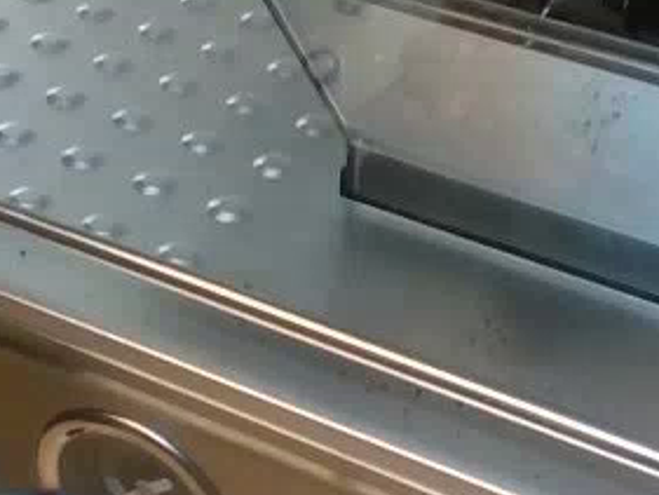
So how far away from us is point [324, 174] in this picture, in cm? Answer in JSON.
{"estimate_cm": 29.8}
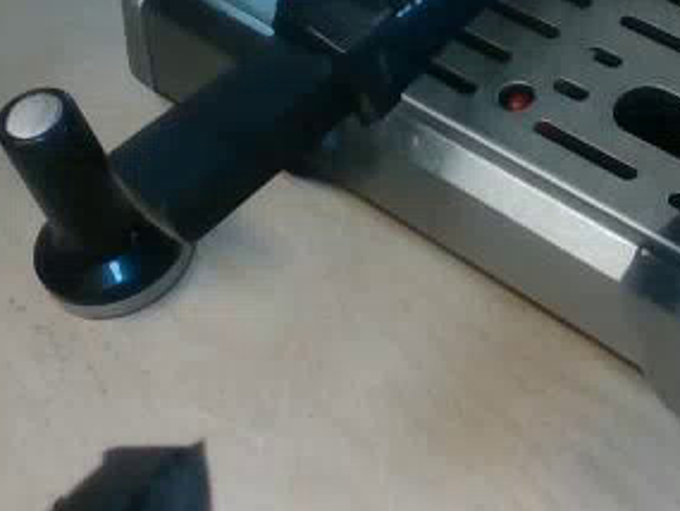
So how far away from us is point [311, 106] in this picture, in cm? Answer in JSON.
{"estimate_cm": 30.0}
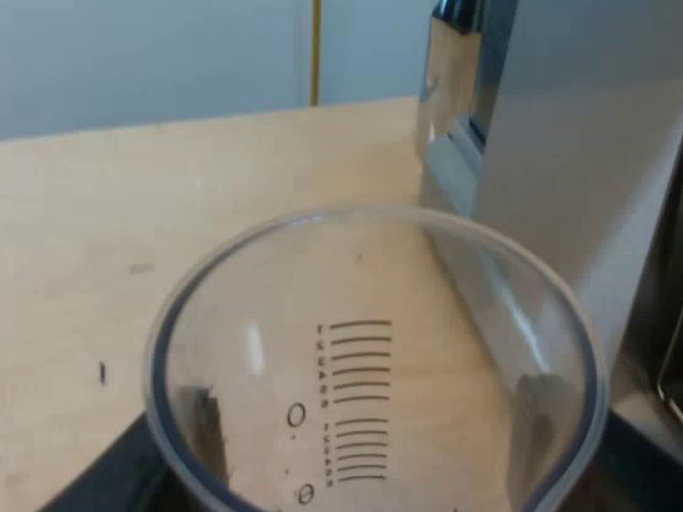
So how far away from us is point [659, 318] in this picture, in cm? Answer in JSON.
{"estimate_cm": 23.5}
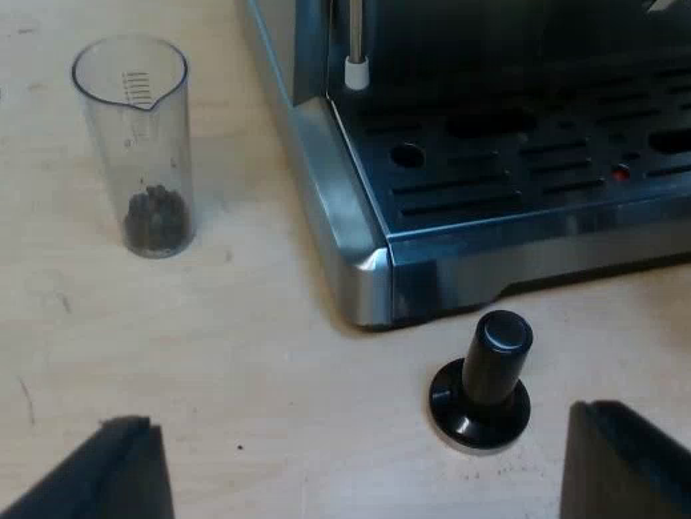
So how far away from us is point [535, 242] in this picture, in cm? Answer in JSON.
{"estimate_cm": 41.2}
